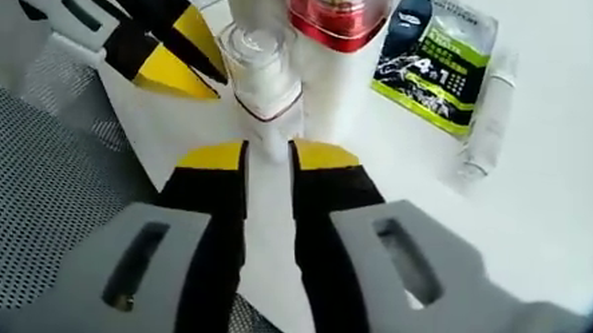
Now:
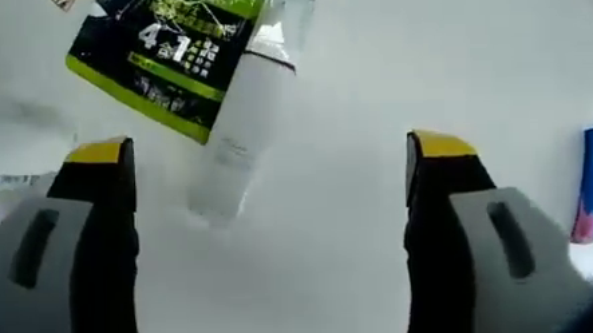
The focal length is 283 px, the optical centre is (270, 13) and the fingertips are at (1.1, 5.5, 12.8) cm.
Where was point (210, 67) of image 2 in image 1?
[461, 90]
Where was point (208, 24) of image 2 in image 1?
[458, 66]
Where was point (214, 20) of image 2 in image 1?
[461, 64]
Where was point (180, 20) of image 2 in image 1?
[441, 60]
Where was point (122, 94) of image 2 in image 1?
[403, 99]
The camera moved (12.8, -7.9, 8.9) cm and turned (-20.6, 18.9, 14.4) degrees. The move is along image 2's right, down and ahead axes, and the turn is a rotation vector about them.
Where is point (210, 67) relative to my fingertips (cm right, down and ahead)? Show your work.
In image 1: (461, 90)
Lens distortion: too large to triangulate
Depth by eye ≈ 15.6 cm
Right of the camera ≈ -3.4 cm
Down from the camera ≈ 3.1 cm
Offset = (right, down, depth) − fingertips = (-3.4, 3.1, 15.6) − (1.1, 5.5, 12.8) = (-4.5, -2.4, 2.8) cm
Would the fingertips close on that exact spot? no
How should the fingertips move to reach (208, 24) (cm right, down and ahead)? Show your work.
In image 1: (458, 66)
Lens distortion: too large to triangulate
Depth by eye ≈ 16.6 cm
Right of the camera = (x − centre x) × depth / focal length = (208 − 270) × 16.6 / 283 = -3.6 cm
Down from the camera = (y − centre y) × depth / focal length = (24 − 13) × 16.6 / 283 = 0.6 cm
Offset = (right, down, depth) − fingertips = (-3.6, 0.6, 16.6) − (1.1, 5.5, 12.8) = (-4.7, -4.9, 3.8) cm
Would the fingertips close on that exact spot? no
